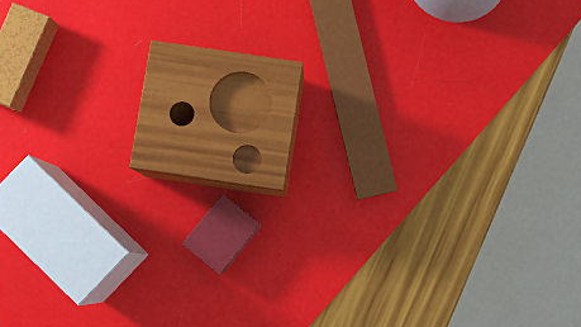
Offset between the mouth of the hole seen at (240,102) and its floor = 0.3 inches
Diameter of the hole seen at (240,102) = 1.7 inches
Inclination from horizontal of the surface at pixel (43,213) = 0 degrees
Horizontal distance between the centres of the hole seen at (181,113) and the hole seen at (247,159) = 2.1 inches
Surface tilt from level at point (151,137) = 0 degrees
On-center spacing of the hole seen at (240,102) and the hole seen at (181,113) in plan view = 1.6 inches
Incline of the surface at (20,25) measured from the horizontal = 0 degrees
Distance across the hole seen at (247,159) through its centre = 0.8 inches
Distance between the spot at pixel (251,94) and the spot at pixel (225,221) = 3.7 inches
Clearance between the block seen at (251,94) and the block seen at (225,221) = 0.2 inches
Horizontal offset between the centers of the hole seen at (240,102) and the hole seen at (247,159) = 1.5 inches
